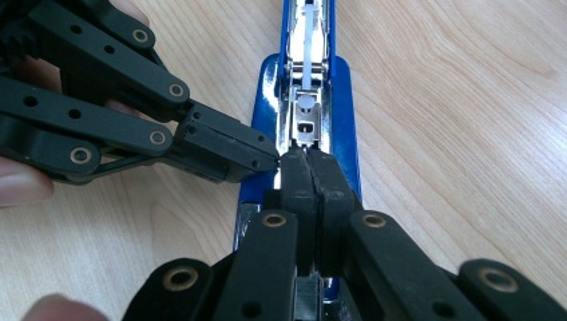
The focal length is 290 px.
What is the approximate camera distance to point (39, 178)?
8.3 centimetres

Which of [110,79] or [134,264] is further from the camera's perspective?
[134,264]

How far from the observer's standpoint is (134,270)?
0.434ft

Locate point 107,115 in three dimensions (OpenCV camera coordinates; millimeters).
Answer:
(-53, -14, 88)

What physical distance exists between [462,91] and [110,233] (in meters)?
0.198

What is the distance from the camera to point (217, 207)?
0.141m

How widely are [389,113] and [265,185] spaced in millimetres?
85

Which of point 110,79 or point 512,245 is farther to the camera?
point 512,245

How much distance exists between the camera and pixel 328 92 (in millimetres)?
130

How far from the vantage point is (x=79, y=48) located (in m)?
0.088

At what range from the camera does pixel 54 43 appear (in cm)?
8.8

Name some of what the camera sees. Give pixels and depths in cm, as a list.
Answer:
- magazine (308, 100): 11.0 cm

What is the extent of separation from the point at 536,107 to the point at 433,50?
6.2 centimetres

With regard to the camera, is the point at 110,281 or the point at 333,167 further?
the point at 110,281

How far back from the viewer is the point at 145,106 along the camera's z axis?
107 millimetres

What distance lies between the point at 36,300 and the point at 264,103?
13.6cm

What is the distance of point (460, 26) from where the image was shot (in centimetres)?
17.6

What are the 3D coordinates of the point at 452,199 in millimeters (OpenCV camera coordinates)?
(83, 19, 140)
